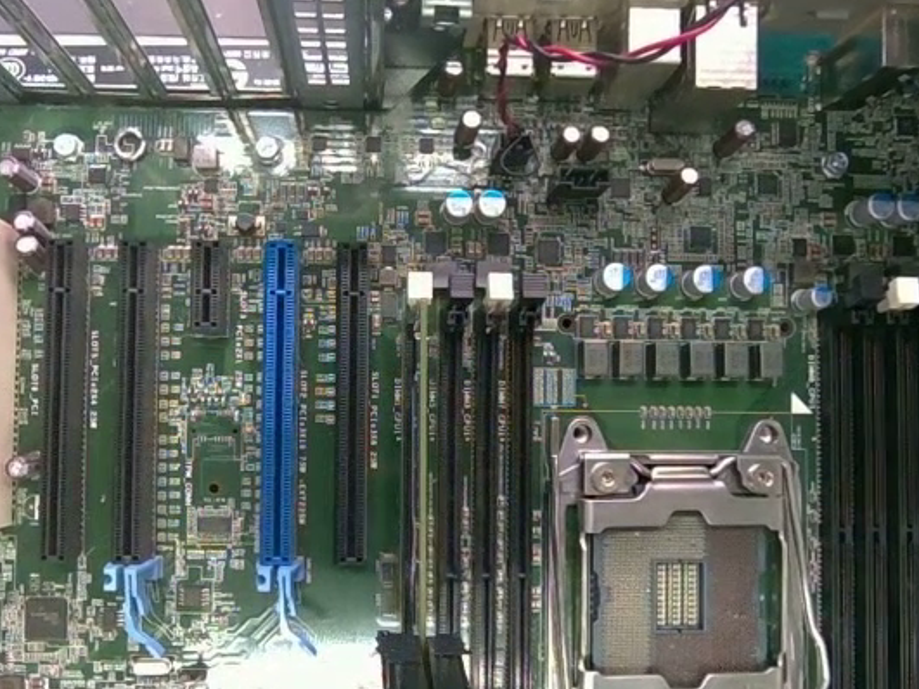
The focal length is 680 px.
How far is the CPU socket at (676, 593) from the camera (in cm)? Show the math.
Actual span ~ 7.8 cm
Endpoints: (545, 591), (810, 596)
Span in the image = sqrt((810 - 545)**2 + (596 - 591)**2) = 265 px
Distance from the camera = focal length * actual span / span in the image = 680 * 7.8 / 265 = 20.0 cm
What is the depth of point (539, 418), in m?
0.200
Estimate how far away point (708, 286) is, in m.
0.195
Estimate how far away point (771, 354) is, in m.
0.198
